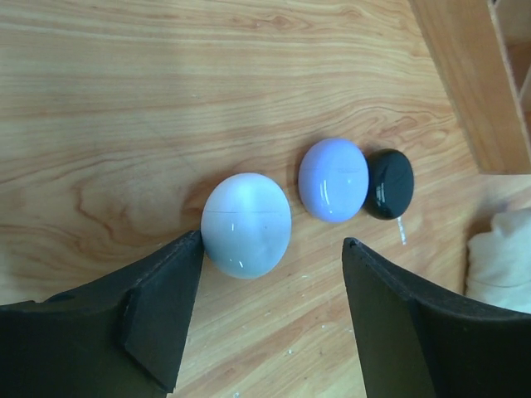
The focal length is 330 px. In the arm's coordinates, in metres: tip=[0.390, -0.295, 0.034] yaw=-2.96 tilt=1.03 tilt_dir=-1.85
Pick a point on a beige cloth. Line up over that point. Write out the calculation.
Beige cloth: pixel (499, 279)
Going straight down, the gripper lands at: (269, 242)
Offset right in the image ≈ 0.278 m
Offset up in the image ≈ -0.052 m
Image right, in the arm's axes = (cos(yaw), sin(yaw)) = (cos(-2.96), sin(-2.96)) = (-0.984, -0.181)
Image up, in the arm's axes = (-sin(yaw), cos(yaw)) = (0.181, -0.984)
Move = offset right × image right + offset up × image up = 0.278 × (-0.984, -0.181) + (-0.052) × (0.181, -0.984) = (-0.283, 0.001) m
Goal = tip + move = (0.390, -0.295) + (-0.283, 0.001) = (0.107, -0.294) m
Distance to move = √((-0.283)² + 0.001²) = 0.283 m
Lined up already (within 0.02 m)? 0.283 ≥ 0.02, so no
